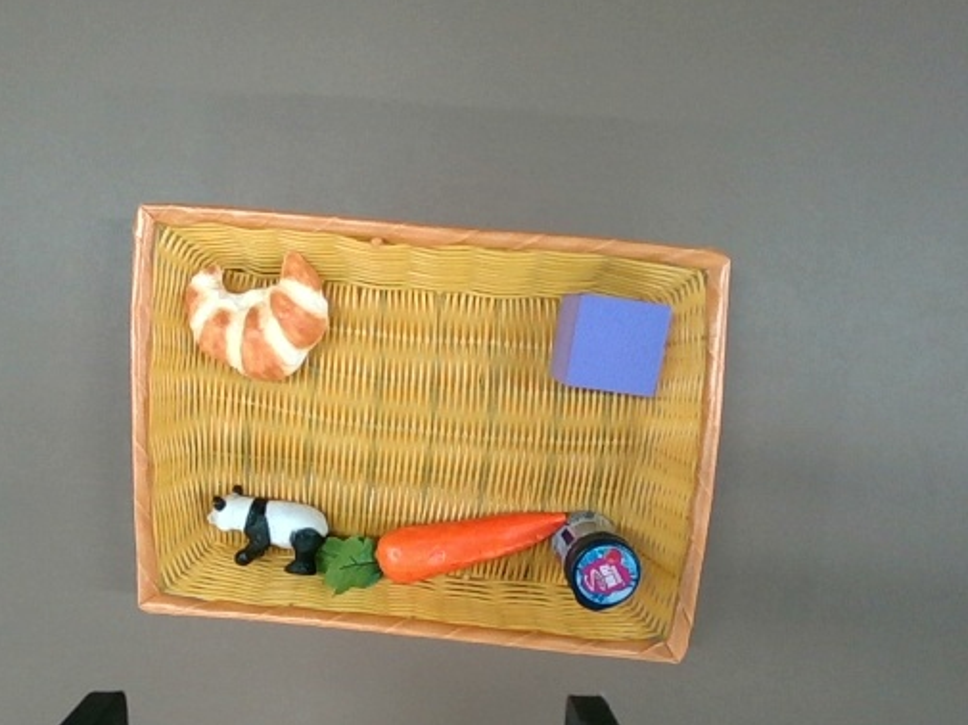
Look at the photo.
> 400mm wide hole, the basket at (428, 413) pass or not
yes
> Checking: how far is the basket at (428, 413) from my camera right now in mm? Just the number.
564
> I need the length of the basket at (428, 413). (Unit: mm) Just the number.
401
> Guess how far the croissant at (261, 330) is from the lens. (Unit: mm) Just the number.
514
